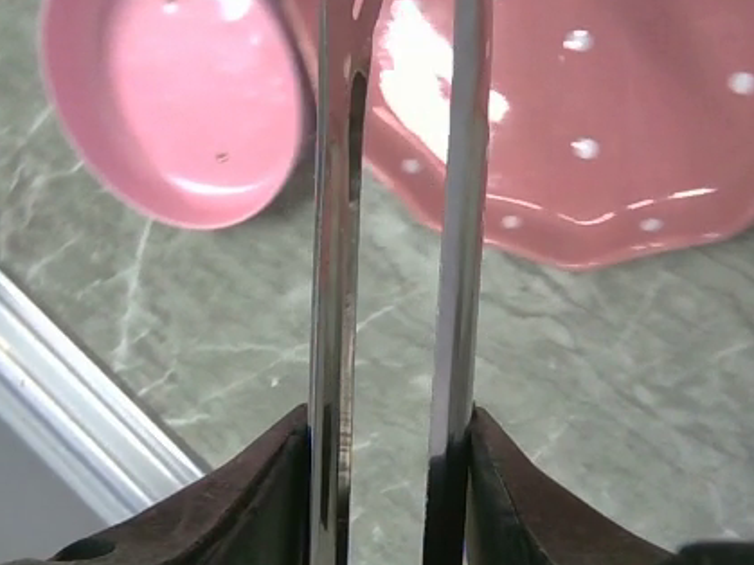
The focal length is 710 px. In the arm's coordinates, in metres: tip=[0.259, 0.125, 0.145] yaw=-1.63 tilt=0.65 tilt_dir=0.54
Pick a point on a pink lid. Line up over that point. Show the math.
Pink lid: at (171, 71)
Spot straight below the gripper: (548, 267)
Error right in the image ≈ -0.158 m
Error up in the image ≈ 0.070 m
Image right, in the arm's axes = (cos(yaw), sin(yaw)) = (cos(-1.63), sin(-1.63)) = (-0.059, -0.998)
Image up, in the arm's axes = (-sin(yaw), cos(yaw)) = (0.998, -0.059)
Move = error right × image right + error up × image up = -0.158 × (-0.059, -0.998) + 0.070 × (0.998, -0.059) = (0.079, 0.154) m
Target = tip + move = (0.259, 0.125) + (0.079, 0.154) = (0.338, 0.279) m
Distance to move = √(0.079² + 0.154²) = 0.173 m
Lined up already (within 0.02 m)? 0.173 ≥ 0.02, so no
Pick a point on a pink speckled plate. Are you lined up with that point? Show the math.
Pink speckled plate: at (691, 49)
Spot straight below the gripper: (548, 267)
Error right in the image ≈ 0.043 m
Error up in the image ≈ 0.076 m
Image right, in the arm's axes = (cos(yaw), sin(yaw)) = (cos(-1.63), sin(-1.63)) = (-0.059, -0.998)
Image up, in the arm's axes = (-sin(yaw), cos(yaw)) = (0.998, -0.059)
Move = error right × image right + error up × image up = 0.043 × (-0.059, -0.998) + 0.076 × (0.998, -0.059) = (0.073, -0.047) m
Target = tip + move = (0.259, 0.125) + (0.073, -0.047) = (0.332, 0.078) m
Distance to move = √(0.073² + (-0.047)²) = 0.087 m
Lined up (within 0.02 m)? 0.087 ≥ 0.02, so no
